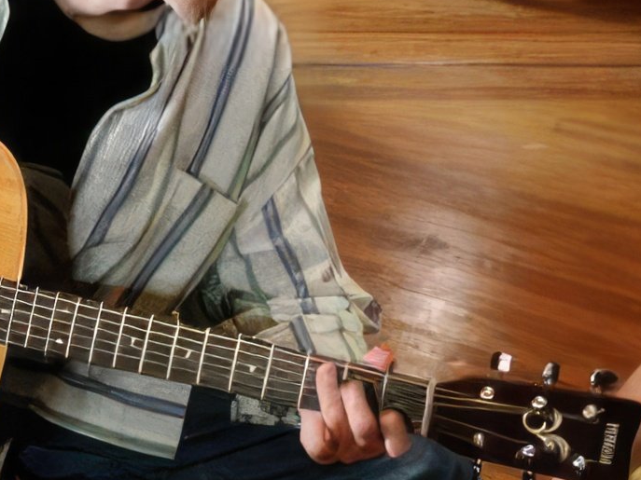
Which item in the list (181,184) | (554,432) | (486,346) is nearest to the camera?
(554,432)

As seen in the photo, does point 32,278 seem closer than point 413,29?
Yes

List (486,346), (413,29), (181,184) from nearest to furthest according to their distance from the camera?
(181,184)
(486,346)
(413,29)

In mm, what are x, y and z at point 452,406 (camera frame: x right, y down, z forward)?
(110, 139, 1289)

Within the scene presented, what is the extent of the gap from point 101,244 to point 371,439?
0.34m

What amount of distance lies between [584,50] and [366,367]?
365 cm

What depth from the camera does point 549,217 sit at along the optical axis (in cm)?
364

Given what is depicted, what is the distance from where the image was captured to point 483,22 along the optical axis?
5.07 m

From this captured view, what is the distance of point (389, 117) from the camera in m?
4.30

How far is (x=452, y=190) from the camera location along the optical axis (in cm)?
378

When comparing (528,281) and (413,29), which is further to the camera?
(413,29)

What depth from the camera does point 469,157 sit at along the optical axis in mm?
4001

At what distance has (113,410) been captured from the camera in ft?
4.89

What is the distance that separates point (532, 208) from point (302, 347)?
2306mm

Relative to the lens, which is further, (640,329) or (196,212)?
(640,329)

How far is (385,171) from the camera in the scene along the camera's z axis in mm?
3899

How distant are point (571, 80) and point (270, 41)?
317cm

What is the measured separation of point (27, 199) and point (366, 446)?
378 mm

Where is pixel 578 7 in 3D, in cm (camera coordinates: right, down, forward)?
(84, -75, 502)

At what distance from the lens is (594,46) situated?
4.86 m

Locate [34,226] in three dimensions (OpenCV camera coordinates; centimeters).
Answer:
(-27, -1, 147)

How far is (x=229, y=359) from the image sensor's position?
4.38ft
